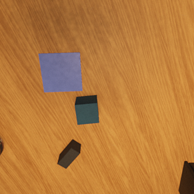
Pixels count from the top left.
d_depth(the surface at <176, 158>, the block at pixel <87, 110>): 8.5 centimetres.
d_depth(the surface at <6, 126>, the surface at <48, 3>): 7.5 centimetres.
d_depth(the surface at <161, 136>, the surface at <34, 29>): 7.6 centimetres.
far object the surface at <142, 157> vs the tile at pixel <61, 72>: The surface at <142, 157>.
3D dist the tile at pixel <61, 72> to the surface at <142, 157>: 23.7 centimetres.
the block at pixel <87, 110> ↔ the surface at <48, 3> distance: 17.0 centimetres.
